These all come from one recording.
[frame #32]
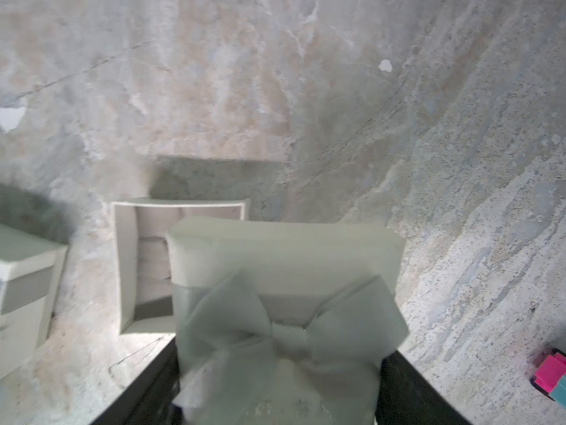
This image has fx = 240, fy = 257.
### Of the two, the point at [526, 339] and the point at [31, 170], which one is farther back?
the point at [526, 339]

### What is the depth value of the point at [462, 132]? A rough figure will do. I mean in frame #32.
17 cm

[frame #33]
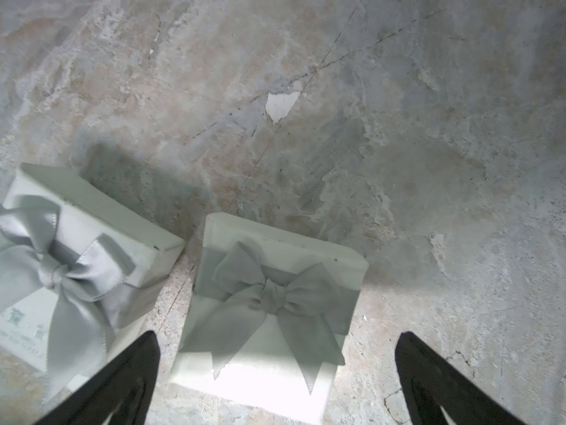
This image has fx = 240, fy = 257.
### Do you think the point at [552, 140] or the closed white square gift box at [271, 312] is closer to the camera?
the closed white square gift box at [271, 312]

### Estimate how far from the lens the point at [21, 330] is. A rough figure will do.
10 cm

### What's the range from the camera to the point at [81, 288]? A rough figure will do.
10 cm

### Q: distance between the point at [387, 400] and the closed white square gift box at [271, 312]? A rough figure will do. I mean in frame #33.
10 cm

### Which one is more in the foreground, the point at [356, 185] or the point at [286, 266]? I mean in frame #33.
the point at [286, 266]

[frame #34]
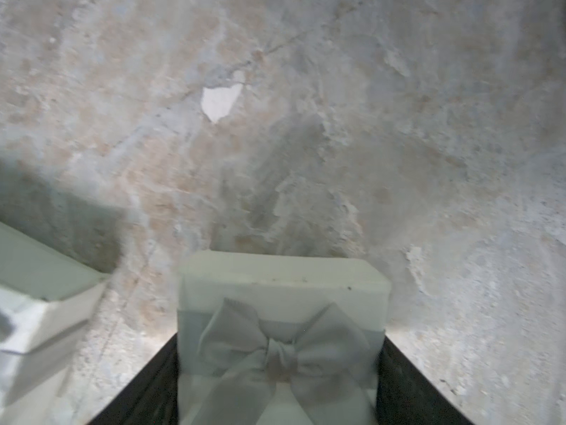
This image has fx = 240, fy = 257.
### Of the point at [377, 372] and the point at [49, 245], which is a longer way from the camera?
the point at [49, 245]

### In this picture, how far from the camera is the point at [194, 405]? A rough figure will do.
7 cm

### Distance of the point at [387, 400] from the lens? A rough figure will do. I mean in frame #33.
15 cm

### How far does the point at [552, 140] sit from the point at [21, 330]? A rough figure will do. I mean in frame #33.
29 cm

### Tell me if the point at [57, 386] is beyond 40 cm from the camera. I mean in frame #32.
no

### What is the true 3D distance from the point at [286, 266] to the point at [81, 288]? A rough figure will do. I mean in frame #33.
9 cm

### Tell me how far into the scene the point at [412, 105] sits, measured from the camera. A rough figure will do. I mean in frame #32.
17 cm

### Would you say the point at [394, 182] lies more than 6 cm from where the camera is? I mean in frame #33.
yes

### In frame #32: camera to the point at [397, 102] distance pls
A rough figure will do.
17 cm

